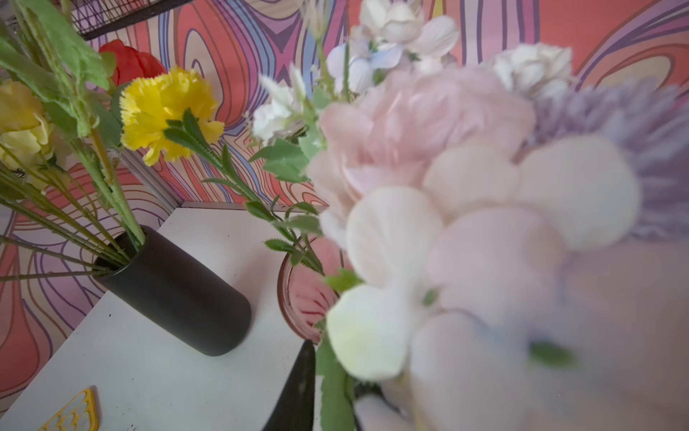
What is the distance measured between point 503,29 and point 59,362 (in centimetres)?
89.6

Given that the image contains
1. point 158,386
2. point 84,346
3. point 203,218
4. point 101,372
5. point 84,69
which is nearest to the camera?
point 84,69

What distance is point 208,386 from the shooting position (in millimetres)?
364

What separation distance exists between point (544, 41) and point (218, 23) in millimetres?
438

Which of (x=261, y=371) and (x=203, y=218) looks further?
(x=203, y=218)

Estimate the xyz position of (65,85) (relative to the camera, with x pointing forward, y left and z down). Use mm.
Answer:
(164, 182, -82)

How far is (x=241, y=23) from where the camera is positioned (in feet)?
1.184

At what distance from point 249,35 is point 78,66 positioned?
277 millimetres

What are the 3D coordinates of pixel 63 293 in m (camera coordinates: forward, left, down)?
(0.545, 0.611, 0.167)

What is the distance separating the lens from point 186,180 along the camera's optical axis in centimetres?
67.4

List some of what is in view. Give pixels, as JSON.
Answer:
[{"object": "pastel bouquet", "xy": [446, 186]}]

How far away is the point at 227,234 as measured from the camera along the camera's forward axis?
1.902 ft

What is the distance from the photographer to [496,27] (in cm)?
28.1

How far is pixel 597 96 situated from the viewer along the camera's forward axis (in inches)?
2.63

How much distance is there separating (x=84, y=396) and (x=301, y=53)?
2.075 ft

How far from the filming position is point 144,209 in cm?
69.2

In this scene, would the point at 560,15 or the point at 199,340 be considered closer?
the point at 560,15

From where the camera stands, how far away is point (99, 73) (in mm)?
154
